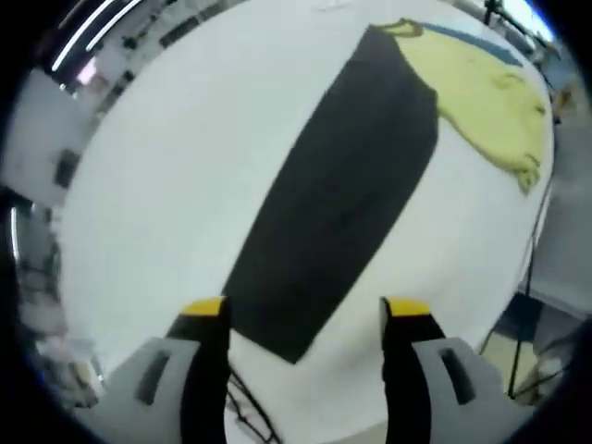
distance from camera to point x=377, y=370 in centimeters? Maybe 11.9 centimetres.
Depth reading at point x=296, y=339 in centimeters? That's 13.9 centimetres.
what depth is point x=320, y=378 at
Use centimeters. Roughly 12.6 centimetres.
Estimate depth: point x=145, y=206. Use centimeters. It's roughly 20.7 centimetres from the lens.
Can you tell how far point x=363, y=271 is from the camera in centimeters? I'd estimate 14.3 centimetres.
